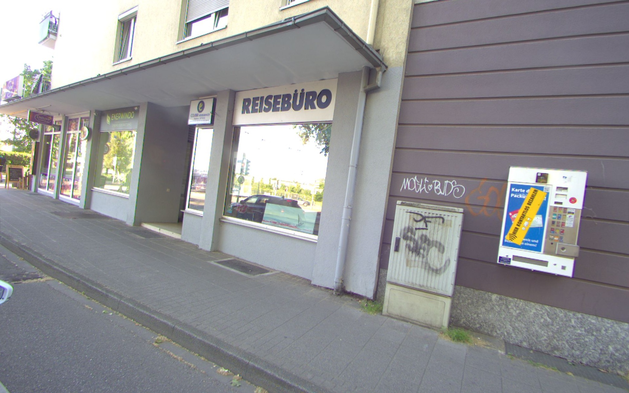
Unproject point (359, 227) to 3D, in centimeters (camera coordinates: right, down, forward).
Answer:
(60, 30, 451)

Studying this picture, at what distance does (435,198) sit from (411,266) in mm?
913

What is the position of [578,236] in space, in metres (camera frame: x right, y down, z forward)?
(2.57, 0.30, 3.16)

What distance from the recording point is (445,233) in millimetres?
3713

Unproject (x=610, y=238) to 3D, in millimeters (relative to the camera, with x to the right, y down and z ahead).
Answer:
(2997, 328, 3291)

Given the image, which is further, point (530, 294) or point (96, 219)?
point (96, 219)

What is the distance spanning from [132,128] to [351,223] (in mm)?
7644

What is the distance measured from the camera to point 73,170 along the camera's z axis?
11.7 metres

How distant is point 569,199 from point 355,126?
2.63 metres

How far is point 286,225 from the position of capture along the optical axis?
5745 mm

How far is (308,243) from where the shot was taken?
5.25 meters

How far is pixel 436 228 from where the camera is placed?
3.75 m

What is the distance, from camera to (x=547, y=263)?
3.27 meters

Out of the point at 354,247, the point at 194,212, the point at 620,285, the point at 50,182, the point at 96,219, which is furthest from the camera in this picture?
the point at 50,182

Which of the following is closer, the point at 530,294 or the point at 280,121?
the point at 530,294

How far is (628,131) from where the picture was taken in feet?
10.7

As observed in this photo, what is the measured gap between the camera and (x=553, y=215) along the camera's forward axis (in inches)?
130

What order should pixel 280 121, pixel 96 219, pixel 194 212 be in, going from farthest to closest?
pixel 96 219 → pixel 194 212 → pixel 280 121

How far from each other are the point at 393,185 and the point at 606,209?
2.21m

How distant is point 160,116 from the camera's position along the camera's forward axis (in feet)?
28.6

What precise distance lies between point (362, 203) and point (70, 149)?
13.2m

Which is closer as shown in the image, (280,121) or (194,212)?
(280,121)

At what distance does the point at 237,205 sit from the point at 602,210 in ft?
19.5
